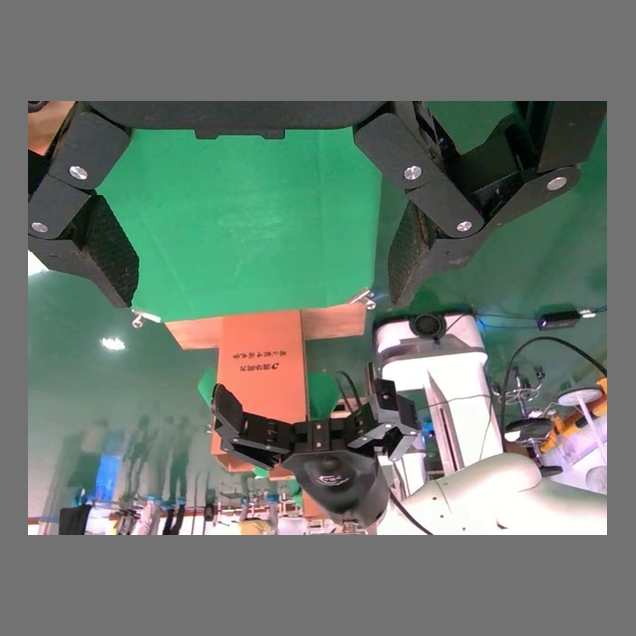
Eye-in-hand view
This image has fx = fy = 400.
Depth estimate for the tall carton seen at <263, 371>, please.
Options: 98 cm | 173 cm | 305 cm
173 cm

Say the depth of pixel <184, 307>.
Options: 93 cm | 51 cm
93 cm

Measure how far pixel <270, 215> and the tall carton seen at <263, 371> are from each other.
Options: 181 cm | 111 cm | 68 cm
111 cm

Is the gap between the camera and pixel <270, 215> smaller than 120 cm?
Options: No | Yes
Yes

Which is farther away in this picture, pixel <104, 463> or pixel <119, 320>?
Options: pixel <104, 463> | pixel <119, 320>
pixel <104, 463>

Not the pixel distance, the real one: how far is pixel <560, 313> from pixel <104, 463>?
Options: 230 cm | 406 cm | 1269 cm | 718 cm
406 cm

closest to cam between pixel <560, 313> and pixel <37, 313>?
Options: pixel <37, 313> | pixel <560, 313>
pixel <37, 313>

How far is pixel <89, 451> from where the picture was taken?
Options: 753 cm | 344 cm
344 cm

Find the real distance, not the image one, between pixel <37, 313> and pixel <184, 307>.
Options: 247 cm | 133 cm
133 cm

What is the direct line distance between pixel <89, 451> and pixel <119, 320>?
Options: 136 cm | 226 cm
226 cm

